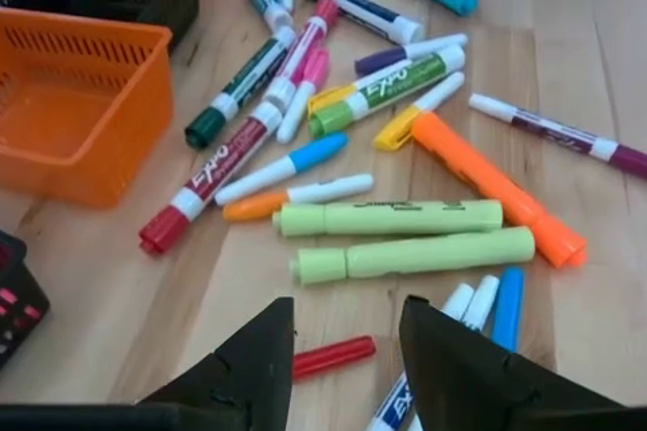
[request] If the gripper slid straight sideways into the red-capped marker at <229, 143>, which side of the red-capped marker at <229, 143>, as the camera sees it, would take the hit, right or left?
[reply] right
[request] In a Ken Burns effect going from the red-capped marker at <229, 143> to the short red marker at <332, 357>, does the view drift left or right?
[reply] right
